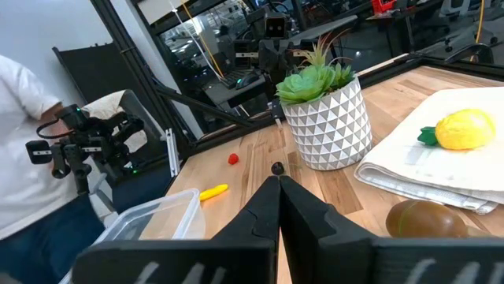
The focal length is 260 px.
### If something moved straight from the lens to each object at the same pace, which trip, to the brown ball or the potted plant, would be slower?
the potted plant

### After mirroring the image left-to-right, on which side of the gripper, left or right, would the lemon sit?
left

### Suppose the brown ball stays put and the gripper edges right from the camera's view. Does the gap between them shrink?
yes

### Which direction, left or right in the image, do you nudge the potted plant to move it farther from the brown ball?
left

### If a tool must reach the potted plant from the side facing the lemon, is that left or right, from the camera's view?
right

